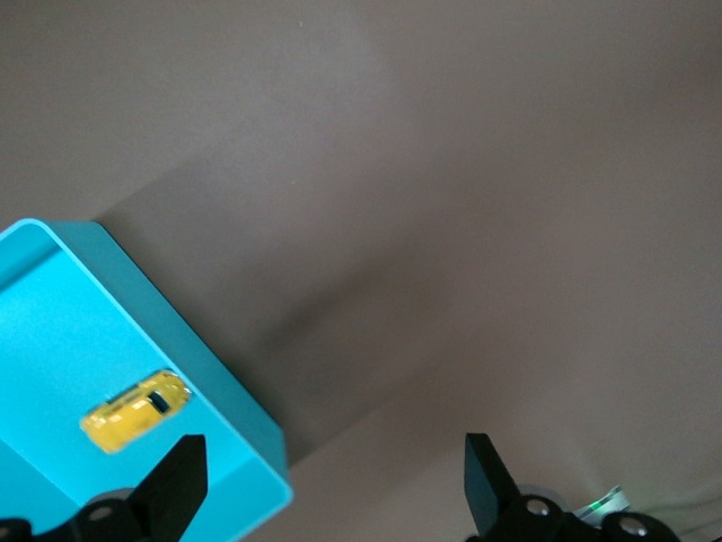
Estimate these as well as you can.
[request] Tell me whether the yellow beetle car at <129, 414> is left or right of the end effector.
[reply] To reach the yellow beetle car at <129, 414>, the hand has to go left.
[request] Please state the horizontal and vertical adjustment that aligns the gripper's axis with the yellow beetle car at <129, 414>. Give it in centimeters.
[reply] The in-plane displacement from the gripper axis to the yellow beetle car at <129, 414> amounts to 22.4 cm to the left and 9.9 cm down.
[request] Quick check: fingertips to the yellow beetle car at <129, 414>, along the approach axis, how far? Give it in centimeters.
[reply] For the fingertips to be even with the yellow beetle car at <129, 414>, the arm must advance 25.9 cm.
